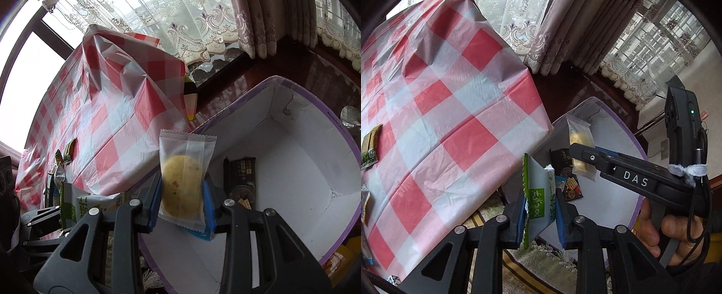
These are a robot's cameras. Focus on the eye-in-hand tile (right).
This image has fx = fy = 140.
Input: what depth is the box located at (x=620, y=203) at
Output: around 31.4 cm
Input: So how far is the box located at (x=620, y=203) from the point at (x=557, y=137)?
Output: around 24.9 cm
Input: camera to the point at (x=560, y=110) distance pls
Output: around 110.9 cm
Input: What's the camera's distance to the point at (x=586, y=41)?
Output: around 99.1 cm
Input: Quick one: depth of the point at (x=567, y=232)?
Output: around 6.9 cm
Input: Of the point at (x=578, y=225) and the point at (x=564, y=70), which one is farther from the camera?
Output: the point at (x=564, y=70)
